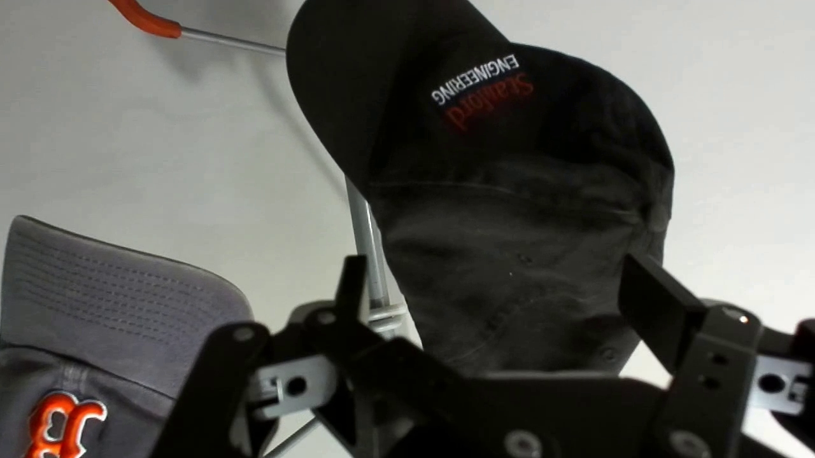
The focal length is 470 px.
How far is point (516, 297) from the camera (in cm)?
22.3
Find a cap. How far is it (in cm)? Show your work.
Location: (496, 145)
Edges: (356, 186), (672, 186)
Size in the image = 672 − 356 = 316 px
True size ≈ 15.8 cm
Depth = focal length × true size ÷ size in the image = 470 × 15.8 ÷ 316 = 23.5 cm
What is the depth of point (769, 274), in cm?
62.1
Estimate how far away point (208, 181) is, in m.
0.717
